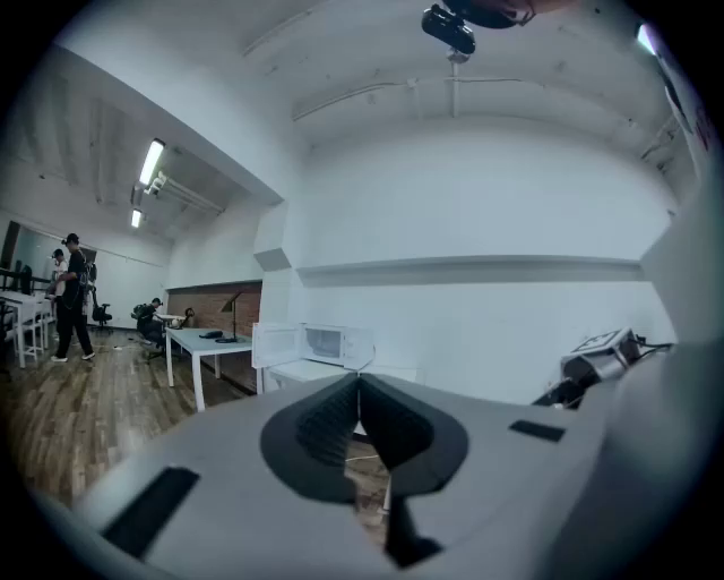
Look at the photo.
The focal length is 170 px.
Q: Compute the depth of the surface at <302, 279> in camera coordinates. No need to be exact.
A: The depth at the surface at <302, 279> is 155 centimetres.
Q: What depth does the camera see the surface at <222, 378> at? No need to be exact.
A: The estimated depth of the surface at <222, 378> from the camera is 189 centimetres.
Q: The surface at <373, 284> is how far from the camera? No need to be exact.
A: The camera is separated from the surface at <373, 284> by 135 centimetres.
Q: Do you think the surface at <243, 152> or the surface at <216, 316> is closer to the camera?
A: When the surface at <243, 152> and the surface at <216, 316> are compared by distance to the camera, the closer is the surface at <243, 152>.
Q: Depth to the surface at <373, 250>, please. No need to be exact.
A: In camera coordinates, the surface at <373, 250> has a depth of 123 centimetres.
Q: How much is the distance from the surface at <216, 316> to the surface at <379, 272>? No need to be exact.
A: The distance separating the surface at <216, 316> and the surface at <379, 272> is roughly 254 centimetres.
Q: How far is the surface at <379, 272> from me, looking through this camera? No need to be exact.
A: In this image, the depth of the surface at <379, 272> is roughly 135 centimetres.
